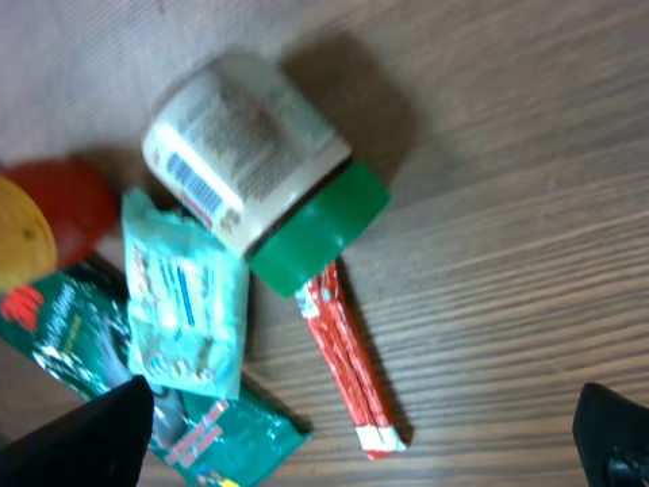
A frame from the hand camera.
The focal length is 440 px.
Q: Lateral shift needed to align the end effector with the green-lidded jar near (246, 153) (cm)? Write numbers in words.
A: four centimetres left
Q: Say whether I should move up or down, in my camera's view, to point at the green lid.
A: up
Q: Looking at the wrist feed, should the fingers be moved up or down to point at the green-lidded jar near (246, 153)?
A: up
